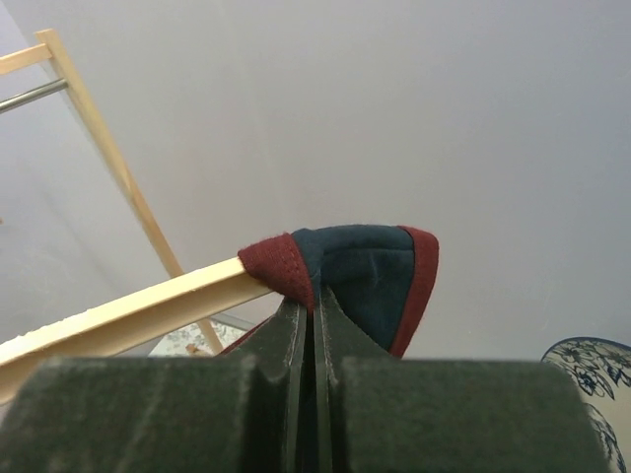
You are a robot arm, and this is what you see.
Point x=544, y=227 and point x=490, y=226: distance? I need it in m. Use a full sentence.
The segment joining point x=544, y=227 and point x=490, y=226 has a length of 0.055m.

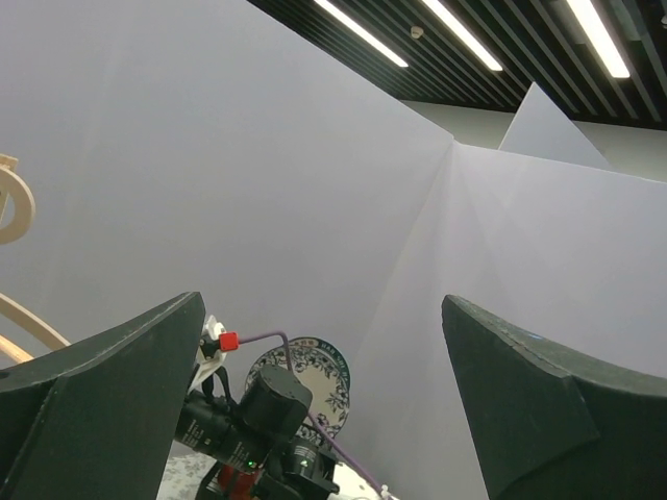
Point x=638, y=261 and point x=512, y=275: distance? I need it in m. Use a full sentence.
The segment joining point x=638, y=261 and point x=512, y=275 has a length of 0.231m.

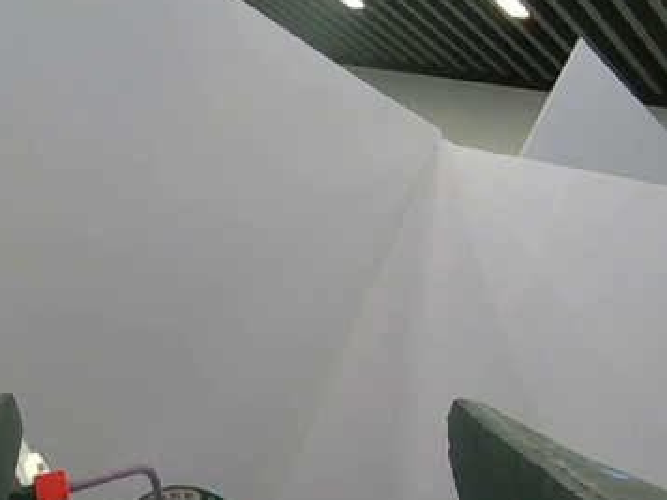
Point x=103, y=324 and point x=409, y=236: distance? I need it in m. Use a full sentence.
The segment joining point x=103, y=324 and point x=409, y=236 has a length of 0.497m.

